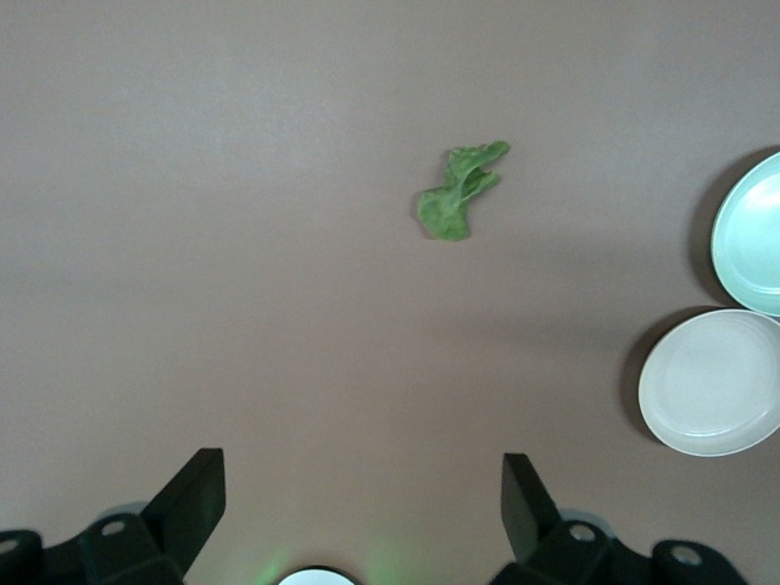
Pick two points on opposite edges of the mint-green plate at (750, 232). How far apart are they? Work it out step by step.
Physical size ≈ 15.4 cm
Edges: (745, 174), (745, 306)
Size in pixels = 306 - 174 = 132 px
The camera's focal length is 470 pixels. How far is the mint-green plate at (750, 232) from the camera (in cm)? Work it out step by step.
Distance = focal length · physical size / size in pixels = 470 · 15.4 / 132 = 54.8 cm
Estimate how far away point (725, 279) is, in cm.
55.2
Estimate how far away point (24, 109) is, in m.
0.550
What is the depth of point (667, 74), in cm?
52.2
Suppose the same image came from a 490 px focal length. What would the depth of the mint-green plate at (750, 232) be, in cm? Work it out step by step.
Distance = focal length · physical size / size in pixels = 490 · 15.4 / 132 = 57.2 cm
